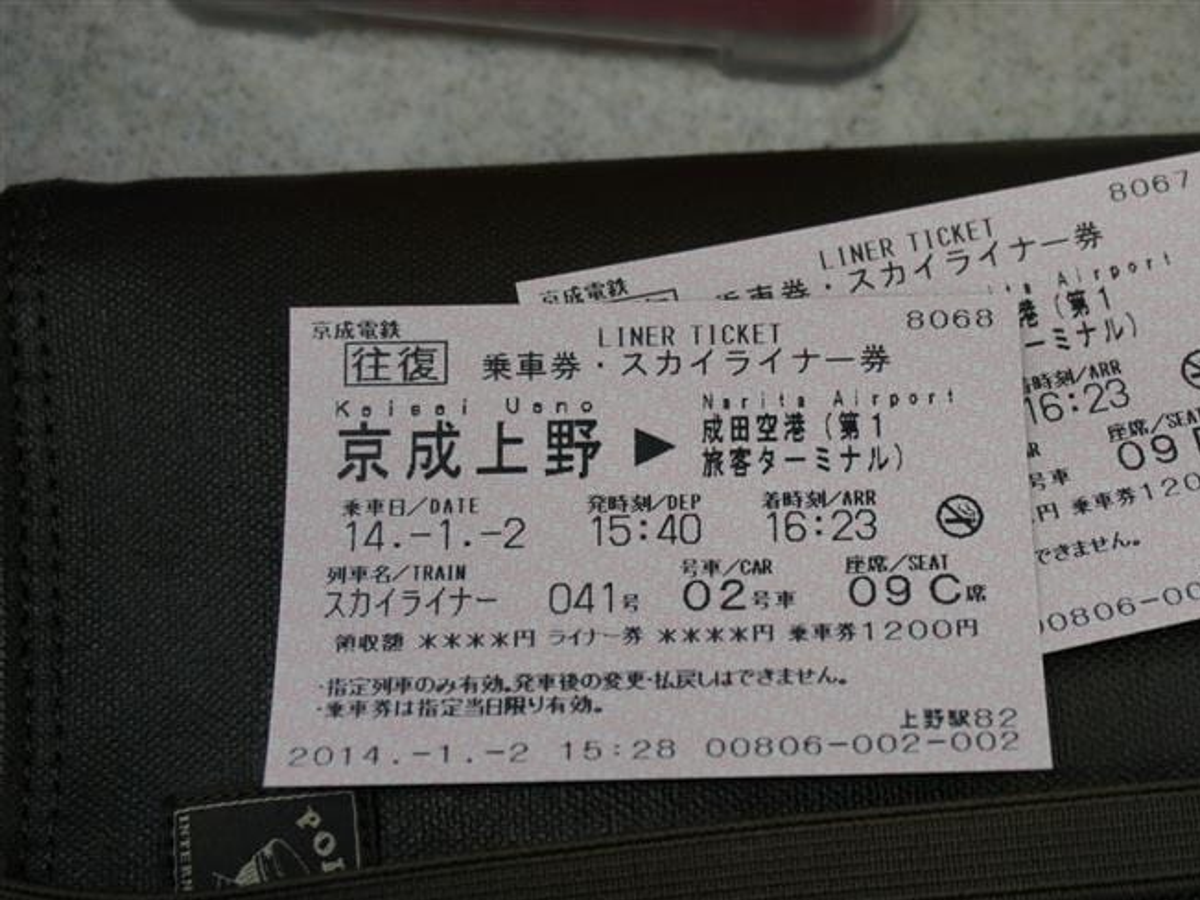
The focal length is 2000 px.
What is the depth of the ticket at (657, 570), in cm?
22.5
